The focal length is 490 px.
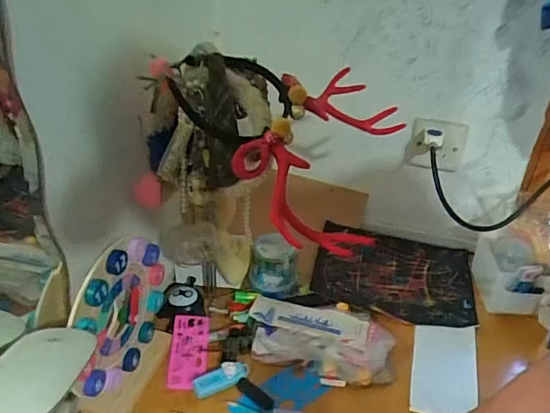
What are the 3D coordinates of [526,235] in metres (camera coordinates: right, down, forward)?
(0.402, 0.046, 0.766)

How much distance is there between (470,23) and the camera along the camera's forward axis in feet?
2.383

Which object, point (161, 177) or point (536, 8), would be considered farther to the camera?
point (536, 8)

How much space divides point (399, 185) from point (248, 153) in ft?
1.505

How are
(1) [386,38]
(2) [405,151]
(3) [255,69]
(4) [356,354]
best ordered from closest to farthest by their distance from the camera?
(3) [255,69] < (4) [356,354] < (1) [386,38] < (2) [405,151]

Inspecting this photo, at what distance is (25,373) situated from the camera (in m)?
0.418

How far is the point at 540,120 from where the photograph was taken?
768mm

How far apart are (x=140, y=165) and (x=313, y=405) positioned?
386 millimetres

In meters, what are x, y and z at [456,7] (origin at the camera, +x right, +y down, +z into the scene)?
(0.272, -0.297, 0.721)

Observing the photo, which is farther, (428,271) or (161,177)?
(428,271)

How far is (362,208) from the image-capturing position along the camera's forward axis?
0.939m

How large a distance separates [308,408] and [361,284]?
0.858 ft

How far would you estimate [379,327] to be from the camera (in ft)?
2.418

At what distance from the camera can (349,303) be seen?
30.72 inches

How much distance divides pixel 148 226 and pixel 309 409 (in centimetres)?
33.3

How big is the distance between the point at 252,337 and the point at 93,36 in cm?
44.5

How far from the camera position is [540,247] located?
0.748 meters

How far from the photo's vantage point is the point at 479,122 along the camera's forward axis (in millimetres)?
799

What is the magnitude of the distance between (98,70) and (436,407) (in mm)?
612

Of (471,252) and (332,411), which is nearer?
(332,411)

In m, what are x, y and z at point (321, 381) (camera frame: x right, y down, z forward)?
(0.064, 0.237, 0.665)

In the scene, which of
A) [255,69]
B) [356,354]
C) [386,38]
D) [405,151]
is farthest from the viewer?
[405,151]

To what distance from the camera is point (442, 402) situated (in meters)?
0.643
